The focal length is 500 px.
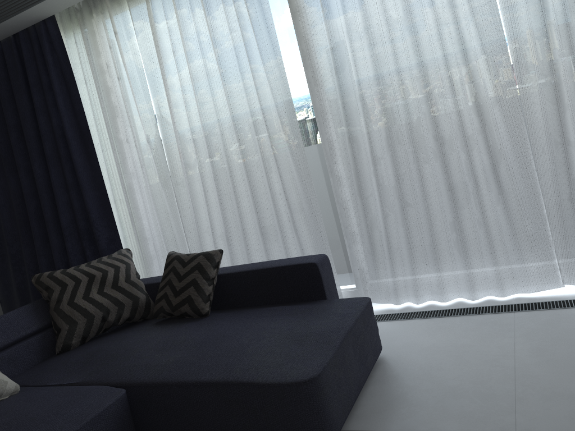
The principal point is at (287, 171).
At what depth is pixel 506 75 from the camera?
8.71 ft

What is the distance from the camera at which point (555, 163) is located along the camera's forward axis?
104 inches

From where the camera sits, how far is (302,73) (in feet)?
10.8

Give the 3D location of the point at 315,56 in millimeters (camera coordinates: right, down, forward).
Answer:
(175, -707, 3065)

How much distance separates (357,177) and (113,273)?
1.57 meters

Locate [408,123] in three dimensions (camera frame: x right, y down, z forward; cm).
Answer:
(70, -28, 289)

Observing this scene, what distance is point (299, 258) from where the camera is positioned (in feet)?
9.00

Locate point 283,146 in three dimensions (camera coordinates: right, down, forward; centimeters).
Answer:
(-2, -17, 333)

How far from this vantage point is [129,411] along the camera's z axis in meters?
2.05

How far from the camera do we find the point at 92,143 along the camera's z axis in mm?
3900

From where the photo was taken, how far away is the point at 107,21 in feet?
12.2

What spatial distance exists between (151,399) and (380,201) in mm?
1667

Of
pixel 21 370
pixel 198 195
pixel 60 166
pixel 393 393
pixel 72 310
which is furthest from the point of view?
pixel 60 166

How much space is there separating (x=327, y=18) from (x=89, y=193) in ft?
7.71

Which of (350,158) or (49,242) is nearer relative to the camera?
(350,158)

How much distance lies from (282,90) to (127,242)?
181cm

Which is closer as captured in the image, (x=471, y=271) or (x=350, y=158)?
(x=471, y=271)

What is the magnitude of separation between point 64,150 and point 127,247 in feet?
3.09

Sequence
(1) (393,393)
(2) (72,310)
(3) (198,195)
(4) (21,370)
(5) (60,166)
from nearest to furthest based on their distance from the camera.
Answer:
(1) (393,393) → (4) (21,370) → (2) (72,310) → (3) (198,195) → (5) (60,166)

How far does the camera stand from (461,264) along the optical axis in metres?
2.87

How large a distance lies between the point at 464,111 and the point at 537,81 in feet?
1.29

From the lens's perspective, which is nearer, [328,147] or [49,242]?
[328,147]

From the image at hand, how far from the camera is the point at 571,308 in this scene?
97.6 inches
